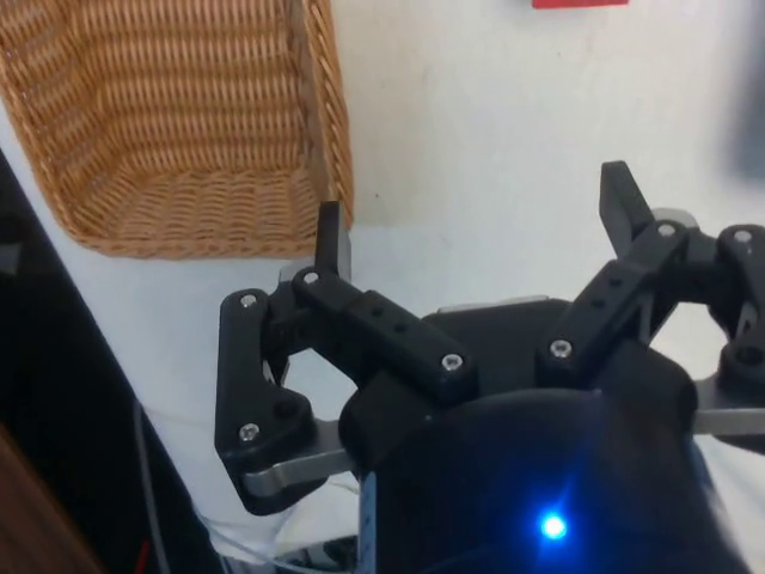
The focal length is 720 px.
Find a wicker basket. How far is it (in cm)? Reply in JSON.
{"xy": [178, 214], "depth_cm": 49.8}
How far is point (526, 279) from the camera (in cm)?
55.9
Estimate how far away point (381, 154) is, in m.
0.50
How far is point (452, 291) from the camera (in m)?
0.57
